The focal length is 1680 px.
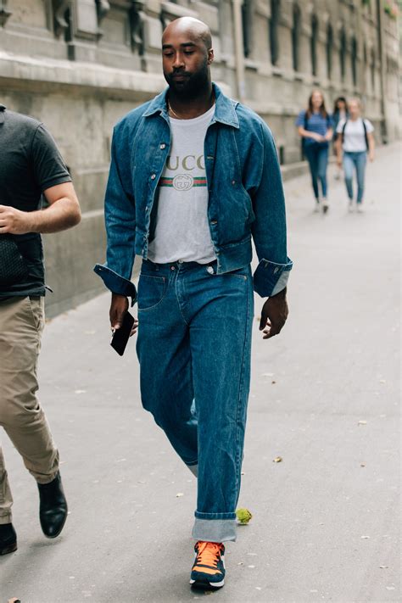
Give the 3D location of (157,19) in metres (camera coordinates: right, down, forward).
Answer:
(-0.54, -3.52, 20.97)

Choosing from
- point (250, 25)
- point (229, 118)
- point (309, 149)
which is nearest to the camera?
point (229, 118)

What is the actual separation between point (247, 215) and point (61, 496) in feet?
5.08

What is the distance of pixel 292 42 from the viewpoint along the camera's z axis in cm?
4221

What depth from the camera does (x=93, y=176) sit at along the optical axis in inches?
662

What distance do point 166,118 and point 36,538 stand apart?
1943 mm

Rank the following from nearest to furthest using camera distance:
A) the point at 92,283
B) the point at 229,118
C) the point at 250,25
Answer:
the point at 229,118
the point at 92,283
the point at 250,25

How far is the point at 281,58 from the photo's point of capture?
130ft

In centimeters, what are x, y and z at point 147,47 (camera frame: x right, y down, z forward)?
(-65, -305, 2024)

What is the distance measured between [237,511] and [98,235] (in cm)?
973

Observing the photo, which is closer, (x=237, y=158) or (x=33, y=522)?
(x=237, y=158)

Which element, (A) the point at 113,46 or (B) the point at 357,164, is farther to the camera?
(B) the point at 357,164

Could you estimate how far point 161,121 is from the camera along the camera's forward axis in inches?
240

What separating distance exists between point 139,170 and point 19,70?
8030 mm

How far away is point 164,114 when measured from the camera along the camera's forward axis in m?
6.08

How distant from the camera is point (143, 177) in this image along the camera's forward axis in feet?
20.0

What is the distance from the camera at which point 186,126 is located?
20.0 ft

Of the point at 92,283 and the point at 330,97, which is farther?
the point at 330,97

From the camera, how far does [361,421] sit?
9.50 m

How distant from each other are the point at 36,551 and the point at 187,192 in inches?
65.3

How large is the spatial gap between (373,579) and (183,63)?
6.50ft

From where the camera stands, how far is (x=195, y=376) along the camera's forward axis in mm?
6177

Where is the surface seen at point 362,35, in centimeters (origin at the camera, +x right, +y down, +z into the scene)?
(583, -961, 6065)
